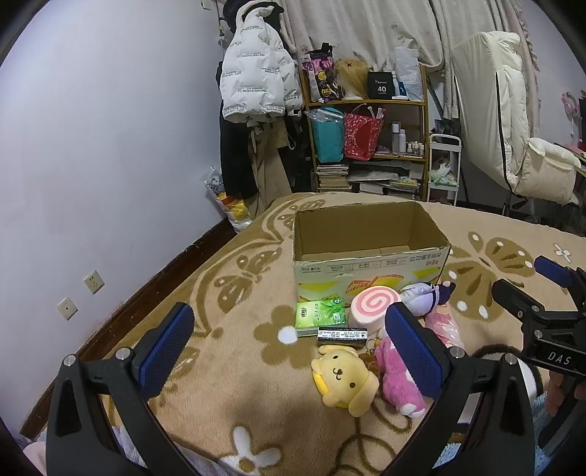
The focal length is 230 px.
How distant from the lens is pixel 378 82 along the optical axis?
36.82 inches

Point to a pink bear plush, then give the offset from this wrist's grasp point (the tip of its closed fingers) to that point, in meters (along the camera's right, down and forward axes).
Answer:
(397, 381), offset (0.122, 0.127, 0.067)

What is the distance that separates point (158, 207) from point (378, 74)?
1397mm

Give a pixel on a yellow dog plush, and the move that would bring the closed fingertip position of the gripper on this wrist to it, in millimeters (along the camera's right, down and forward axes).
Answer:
(344,377), offset (63, 125, 90)

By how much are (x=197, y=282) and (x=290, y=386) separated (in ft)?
1.044

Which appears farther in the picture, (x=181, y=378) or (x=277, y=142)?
(x=277, y=142)

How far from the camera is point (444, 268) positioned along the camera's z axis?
380 mm

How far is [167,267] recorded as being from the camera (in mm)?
1154

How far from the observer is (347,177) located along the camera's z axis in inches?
51.27

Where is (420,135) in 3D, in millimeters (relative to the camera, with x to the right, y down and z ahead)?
(821, -655, 1146)

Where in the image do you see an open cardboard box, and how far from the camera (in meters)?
[370, 264], 0.298 meters

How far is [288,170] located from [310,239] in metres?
0.994

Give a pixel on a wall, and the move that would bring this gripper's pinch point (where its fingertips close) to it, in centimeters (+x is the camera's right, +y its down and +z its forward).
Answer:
(109, 146), offset (-85.5, -47.4, 61.5)

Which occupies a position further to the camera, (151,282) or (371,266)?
(151,282)

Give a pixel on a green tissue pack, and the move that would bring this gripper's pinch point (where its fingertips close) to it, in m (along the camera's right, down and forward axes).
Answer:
(320, 312), offset (0.045, 0.074, 0.189)

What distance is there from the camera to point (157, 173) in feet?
3.354

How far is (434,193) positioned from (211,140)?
146.7cm

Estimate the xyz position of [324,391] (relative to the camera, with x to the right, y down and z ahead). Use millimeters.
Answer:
(41, 183, 224)

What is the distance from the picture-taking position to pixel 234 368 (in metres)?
0.281

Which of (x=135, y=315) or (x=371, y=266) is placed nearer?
(x=371, y=266)

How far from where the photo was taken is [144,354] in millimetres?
61

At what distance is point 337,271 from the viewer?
0.306 meters

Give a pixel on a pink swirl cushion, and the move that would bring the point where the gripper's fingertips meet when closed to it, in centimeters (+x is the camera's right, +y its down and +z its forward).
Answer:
(373,304), offset (11.8, 5.7, 16.5)
